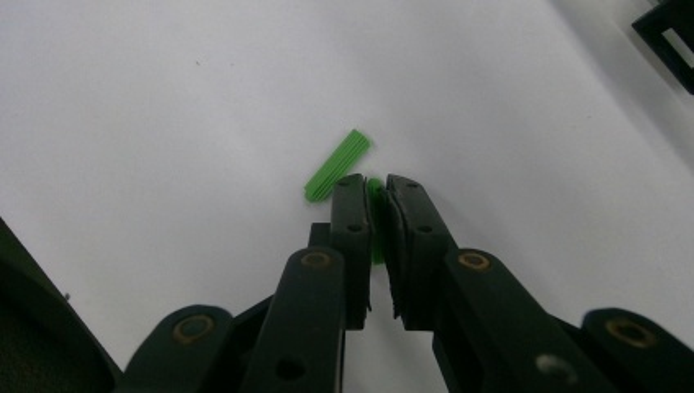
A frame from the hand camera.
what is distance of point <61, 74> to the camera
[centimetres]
Approximately 11.5 cm.

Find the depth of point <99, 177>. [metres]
0.115 m, roughly.

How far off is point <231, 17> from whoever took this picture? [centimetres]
Maybe 11.1 cm.

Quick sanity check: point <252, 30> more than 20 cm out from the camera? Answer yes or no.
No.

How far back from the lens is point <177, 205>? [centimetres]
It's about 11.4 cm away.

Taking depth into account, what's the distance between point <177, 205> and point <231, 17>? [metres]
It's about 0.062 m.

